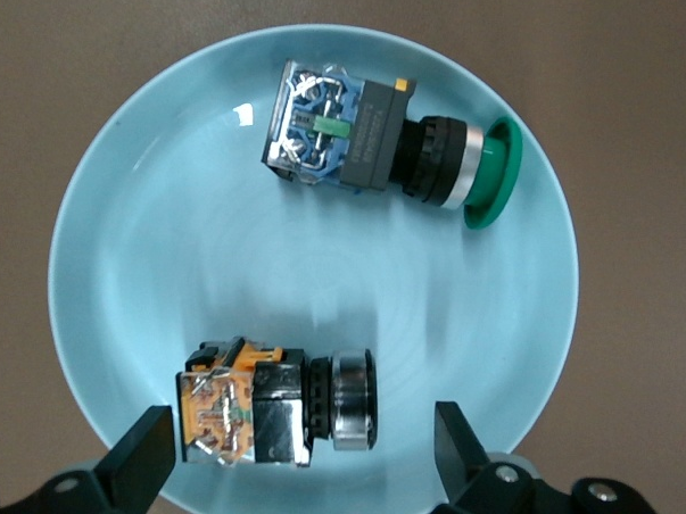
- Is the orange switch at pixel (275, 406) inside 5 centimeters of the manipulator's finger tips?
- Yes
